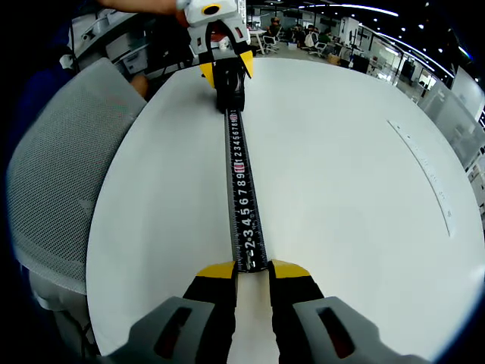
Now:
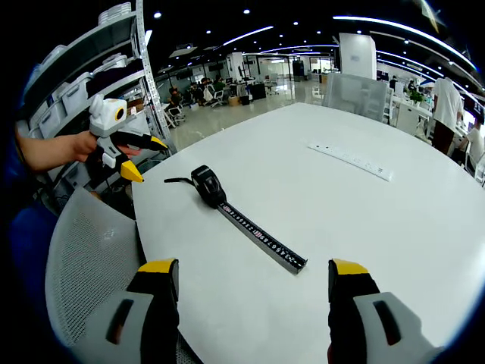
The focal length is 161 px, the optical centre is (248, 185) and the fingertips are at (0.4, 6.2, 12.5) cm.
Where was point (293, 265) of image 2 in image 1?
[242, 256]
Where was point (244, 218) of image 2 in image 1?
[243, 137]
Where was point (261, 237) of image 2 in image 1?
[239, 175]
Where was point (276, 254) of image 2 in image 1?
[235, 217]
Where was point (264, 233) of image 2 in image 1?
[248, 171]
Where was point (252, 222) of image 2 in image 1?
[247, 150]
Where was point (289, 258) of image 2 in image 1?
[248, 239]
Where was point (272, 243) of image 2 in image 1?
[246, 194]
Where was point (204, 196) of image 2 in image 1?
[220, 92]
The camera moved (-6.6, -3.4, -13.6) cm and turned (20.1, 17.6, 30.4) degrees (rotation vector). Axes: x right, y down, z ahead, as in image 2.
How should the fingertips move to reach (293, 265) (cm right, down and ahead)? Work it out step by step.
Same point in image 1: (242, 256)
Lens distortion: too large to triangulate
Estimated depth ≈ 22.3 cm
Right of the camera ≈ 6.9 cm
Down from the camera ≈ 12.4 cm
Offset = (right, down, depth) − fingertips = (6.9, 12.4, 22.3) − (0.4, 6.2, 12.5) = (6.5, 6.2, 9.8) cm
Would the fingertips close on that exact spot? no
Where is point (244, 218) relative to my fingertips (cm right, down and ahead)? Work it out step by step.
Same point in image 1: (243, 137)
Lens distortion: small
Without the rotation = (243, 137) rotated by (-20.1, -17.6, -30.4) degrees = (184, 214)
Parallax in x = 184 − 244 = -60 px
Pixels from centre = 184 − 248 = -64 px
Depth = (focal length × move right − pixels from centre × move ahead) ÷ parallax = (161 × (-6.6) − (-64) × (-13.6)) ÷ (-60) = (-1062.6 − 870.4) ÷ (-60) = -1933 ÷ (-60) = 32.2 cm
Right of the camera = (x − centre x) × depth ÷ focal length = (244 − 248) × 32.2 ÷ 161 = -0.8 cm
Down from the camera = (y − centre y) × depth ÷ focal length = (218 − 185) × 32.2 ÷ 161 = 6.6 cm
Offset = (right, down, depth) − fingertips = (-0.8, 6.6, 32.2) − (0.4, 6.2, 12.5) = (-1.2, 0.4, 19.7) cm
Would the fingertips close on that exact spot? no
